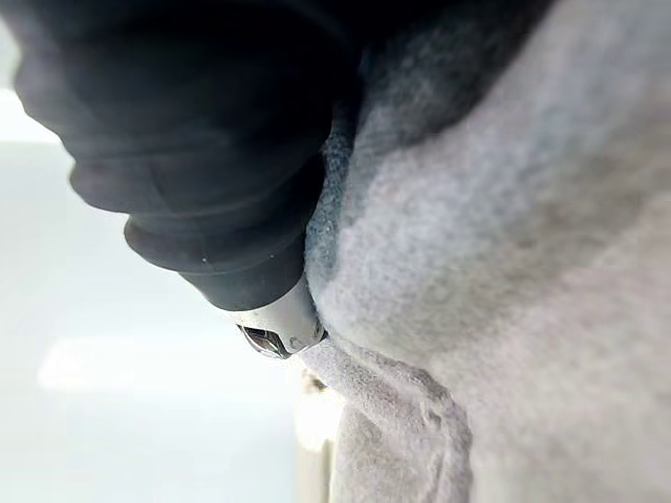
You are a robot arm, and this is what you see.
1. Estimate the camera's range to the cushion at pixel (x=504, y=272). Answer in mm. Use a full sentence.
The cushion at pixel (x=504, y=272) sits 49 mm from the camera.
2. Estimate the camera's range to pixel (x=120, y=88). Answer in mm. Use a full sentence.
Pixel (x=120, y=88) sits 41 mm from the camera.
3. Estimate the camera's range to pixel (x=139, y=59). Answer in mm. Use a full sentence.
Pixel (x=139, y=59) sits 41 mm from the camera.
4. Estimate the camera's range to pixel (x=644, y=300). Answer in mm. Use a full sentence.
Pixel (x=644, y=300) sits 39 mm from the camera.
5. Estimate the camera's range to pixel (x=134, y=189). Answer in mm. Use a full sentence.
Pixel (x=134, y=189) sits 53 mm from the camera.
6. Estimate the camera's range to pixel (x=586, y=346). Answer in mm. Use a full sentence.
Pixel (x=586, y=346) sits 45 mm from the camera.
